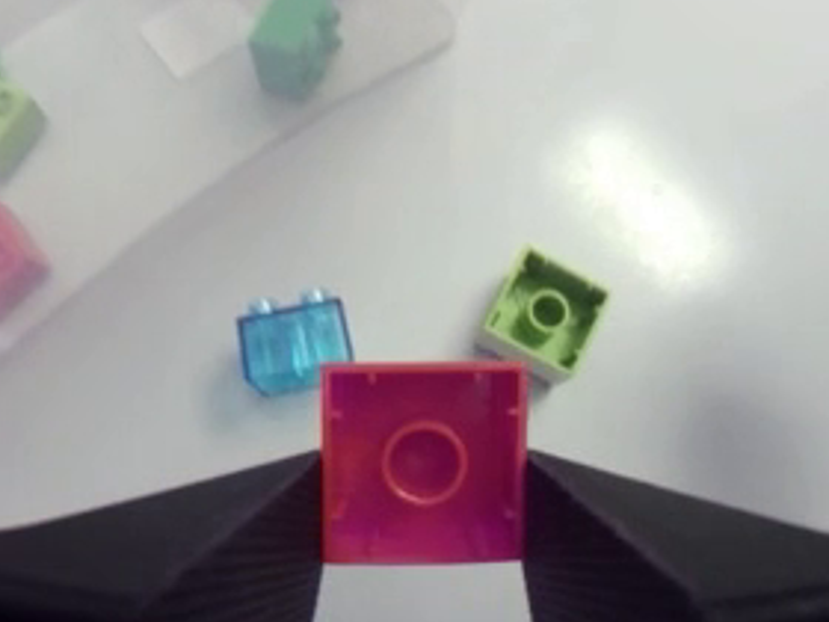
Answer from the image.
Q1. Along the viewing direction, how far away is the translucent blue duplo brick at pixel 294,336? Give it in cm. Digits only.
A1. 18.9

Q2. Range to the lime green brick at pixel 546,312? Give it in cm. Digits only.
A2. 21.3

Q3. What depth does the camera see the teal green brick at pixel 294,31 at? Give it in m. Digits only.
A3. 0.181

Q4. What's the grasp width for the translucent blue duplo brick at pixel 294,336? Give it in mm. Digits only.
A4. 32

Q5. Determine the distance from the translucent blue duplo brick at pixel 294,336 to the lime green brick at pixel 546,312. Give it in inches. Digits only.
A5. 3.2

